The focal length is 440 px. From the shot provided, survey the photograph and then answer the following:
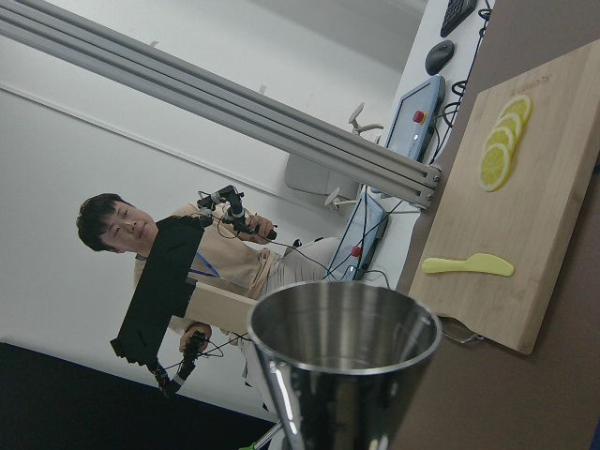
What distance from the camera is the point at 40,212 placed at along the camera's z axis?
2.327 meters

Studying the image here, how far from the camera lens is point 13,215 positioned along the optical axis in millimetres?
2299

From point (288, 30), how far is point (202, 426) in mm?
2351

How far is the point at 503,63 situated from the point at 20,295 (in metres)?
2.497

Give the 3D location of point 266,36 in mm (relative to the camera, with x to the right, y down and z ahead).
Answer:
(-203, -1153, 2626)

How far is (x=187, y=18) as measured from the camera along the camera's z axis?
8.304 feet

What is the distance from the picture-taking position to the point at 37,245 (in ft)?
7.598

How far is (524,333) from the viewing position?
40.1 cm

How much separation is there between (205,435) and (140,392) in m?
0.429

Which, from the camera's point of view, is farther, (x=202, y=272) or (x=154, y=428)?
(x=154, y=428)

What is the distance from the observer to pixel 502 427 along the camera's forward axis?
1.330 ft

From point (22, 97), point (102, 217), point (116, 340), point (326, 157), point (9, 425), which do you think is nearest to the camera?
point (326, 157)

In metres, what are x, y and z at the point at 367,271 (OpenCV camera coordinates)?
(0.172, 0.114, 1.128)

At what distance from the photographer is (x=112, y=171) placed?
241.2cm

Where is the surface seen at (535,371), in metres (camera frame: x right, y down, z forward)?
(0.212, 0.130, 0.393)

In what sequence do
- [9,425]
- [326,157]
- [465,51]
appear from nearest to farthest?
[326,157] → [465,51] → [9,425]

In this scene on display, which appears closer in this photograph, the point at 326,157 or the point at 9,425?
the point at 326,157

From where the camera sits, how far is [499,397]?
42.2 cm

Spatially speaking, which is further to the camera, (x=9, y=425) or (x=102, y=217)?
(x=9, y=425)

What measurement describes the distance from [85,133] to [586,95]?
8.113 ft

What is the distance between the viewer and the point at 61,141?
2.362 meters

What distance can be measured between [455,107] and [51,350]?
7.625 ft

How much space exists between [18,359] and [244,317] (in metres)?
1.659
